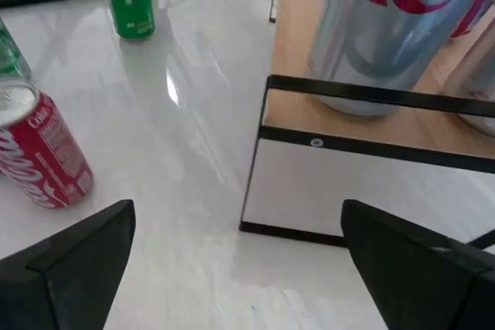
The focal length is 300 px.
Q: False or true: from the camera, it is false that the green can seen at (133, 18) is right of the red Coca-Cola can seen at (20, 134)?
A: false
Q: Reading across the image the way English is read, which one comes later, the red Coca-Cola can seen at (20, 134) or the green can seen at (133, 18)?
A: the green can
Q: Raising the minimum range of a depth filter until one of the red Coca-Cola can seen at (20, 134) or the green can seen at (133, 18) is dropped, which goes first?
A: the red Coca-Cola can
